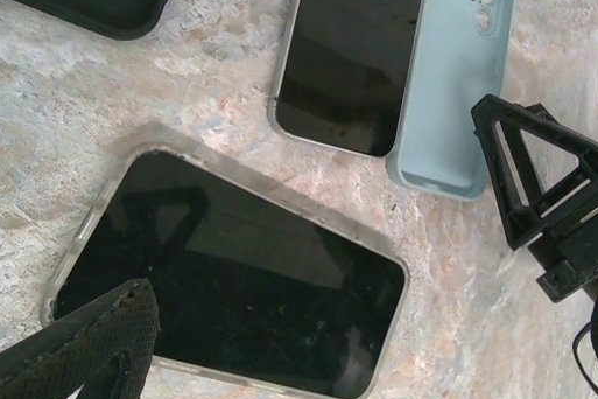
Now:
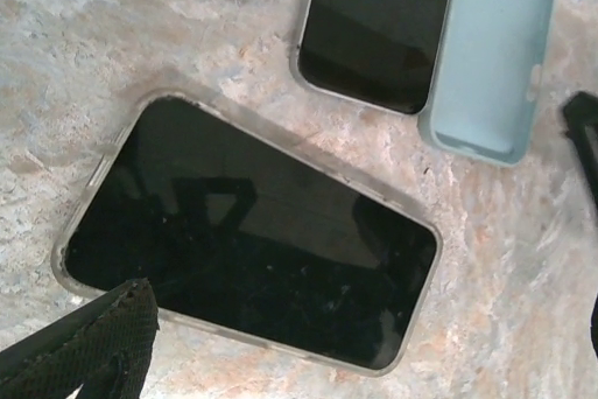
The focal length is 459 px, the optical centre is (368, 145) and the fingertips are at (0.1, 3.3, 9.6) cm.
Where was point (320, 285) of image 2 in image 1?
[297, 322]
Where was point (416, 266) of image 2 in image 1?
[386, 299]
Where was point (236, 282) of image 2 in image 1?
[218, 324]
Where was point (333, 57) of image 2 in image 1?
[308, 106]
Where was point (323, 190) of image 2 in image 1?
[299, 232]
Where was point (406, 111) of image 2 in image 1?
[375, 154]
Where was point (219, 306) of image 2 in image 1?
[202, 347]
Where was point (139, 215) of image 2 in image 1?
[126, 265]
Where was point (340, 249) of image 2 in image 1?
[316, 284]
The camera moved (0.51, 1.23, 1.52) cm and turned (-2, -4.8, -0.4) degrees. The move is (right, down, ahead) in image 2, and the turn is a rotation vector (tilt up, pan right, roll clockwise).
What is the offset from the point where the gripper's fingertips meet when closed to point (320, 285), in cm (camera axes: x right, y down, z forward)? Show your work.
In image 1: (297, 322)
Lens distortion: small
Without the rotation = (297, 322) rotated by (2, 4.8, 0.4) degrees = (335, 302)
Shift in y = 302 - 285 = 17 px
Pixels from centre = 302 - 145 = 157 px
Depth = (focal length * move down - pixels from centre * move ahead) / shift = (459 * 1.23 - 157 * 1.52) / 17 = (564.57 - 238.64) / 17 = 325.93 / 17 = 19.2 cm
Right of the camera = (x - centre x) * depth / focal length = (320 - 368) * 19.2 / 459 = -2.0 cm
Down from the camera = (y - centre y) * depth / focal length = (285 - 145) * 19.2 / 459 = 5.9 cm
From the fingertips = (right, down, depth) - fingertips = (-2.0, 5.9, 19.2) - (0.1, 3.3, 9.6) = (-2.1, 2.6, 9.6) cm
Between the fingers? no
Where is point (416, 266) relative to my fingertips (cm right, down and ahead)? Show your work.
In image 1: (386, 299)
Lens distortion: small
Without the rotation = (386, 299) rotated by (2, 4.8, 0.4) degrees = (423, 283)
Shift in y = 283 - 266 = 17 px
Pixels from centre = 283 - 145 = 138 px
Depth = (focal length * move down - pixels from centre * move ahead) / shift = (459 * 1.23 - 138 * 1.52) / 17 = (564.57 - 209.76) / 17 = 354.81 / 17 = 20.9 cm
Right of the camera = (x - centre x) * depth / focal length = (416 - 368) * 20.9 / 459 = 2.2 cm
Down from the camera = (y - centre y) * depth / focal length = (266 - 145) * 20.9 / 459 = 5.5 cm
From the fingertips = (right, down, depth) - fingertips = (2.2, 5.5, 20.9) - (0.1, 3.3, 9.6) = (2.1, 2.2, 11.3) cm
Between the fingers? no
